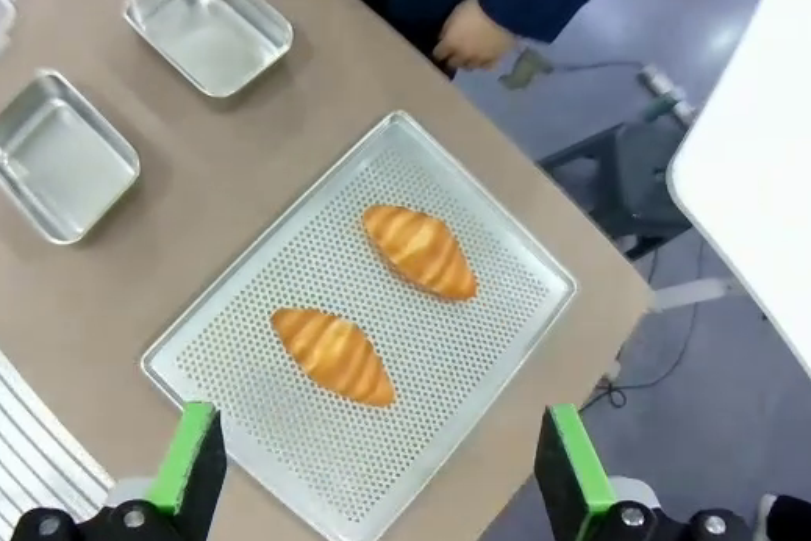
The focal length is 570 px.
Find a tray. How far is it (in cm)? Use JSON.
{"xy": [483, 333], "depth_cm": 62.6}
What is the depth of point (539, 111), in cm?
179.2
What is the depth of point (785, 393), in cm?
176.6
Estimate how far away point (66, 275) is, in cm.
54.1
